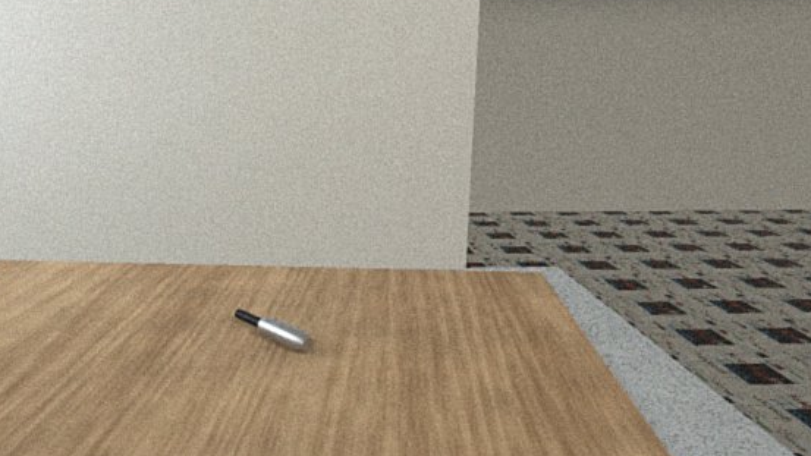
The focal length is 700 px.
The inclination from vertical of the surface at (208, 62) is 0°.
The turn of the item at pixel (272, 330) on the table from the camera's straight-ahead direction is 47°.
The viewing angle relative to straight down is 77°.
